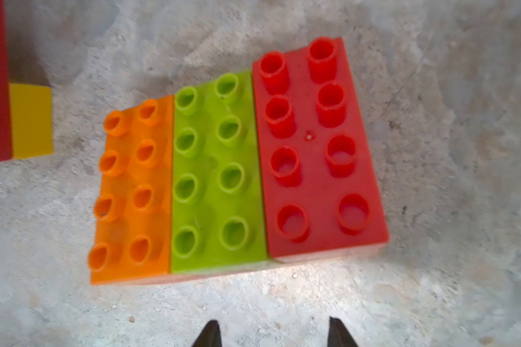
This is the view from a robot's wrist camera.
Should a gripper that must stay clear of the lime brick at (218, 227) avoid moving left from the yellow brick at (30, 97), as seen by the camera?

No.

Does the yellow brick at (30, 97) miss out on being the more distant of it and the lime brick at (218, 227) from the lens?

No.

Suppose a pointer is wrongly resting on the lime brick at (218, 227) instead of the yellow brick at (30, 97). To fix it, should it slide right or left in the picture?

Left.

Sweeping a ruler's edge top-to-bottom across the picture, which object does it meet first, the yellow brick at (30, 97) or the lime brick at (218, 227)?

The yellow brick.

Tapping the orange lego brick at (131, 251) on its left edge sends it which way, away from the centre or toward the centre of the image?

Toward the centre.

